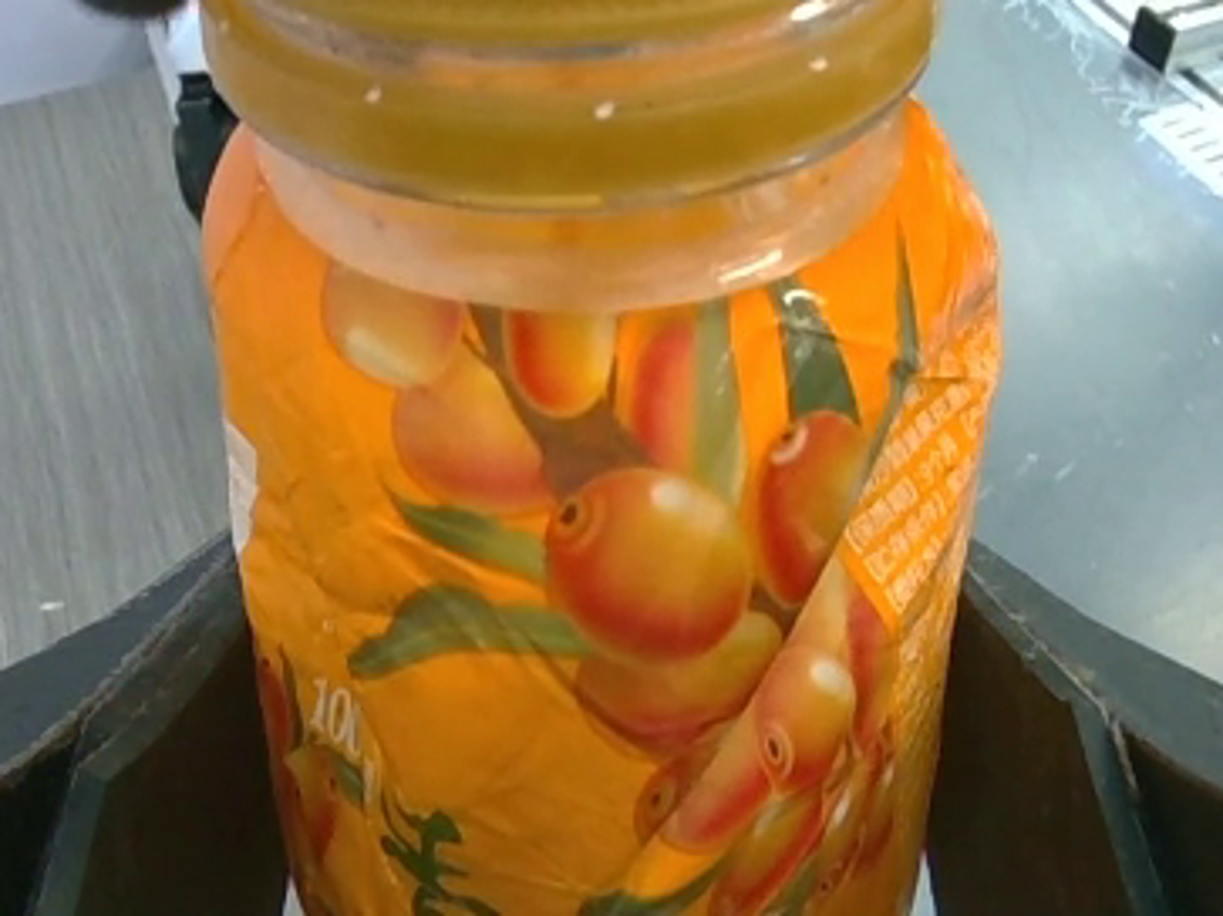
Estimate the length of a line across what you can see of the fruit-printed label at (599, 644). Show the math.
Actual span ~ 5.0 cm
Opposite edges: (261, 660), (945, 629)
Span in the image = sqrt((945 - 261)**2 + (660 - 629)**2) = 685 px
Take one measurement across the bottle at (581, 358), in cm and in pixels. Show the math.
Actual span ~ 5.4 cm
Opposite edges: (222, 375), (1000, 339)
Span in the image = sqrt((1000 - 222)**2 + (375 - 339)**2) = 779 px
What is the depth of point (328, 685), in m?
0.090
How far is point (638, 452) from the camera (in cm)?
7.8
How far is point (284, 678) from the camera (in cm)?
9.6
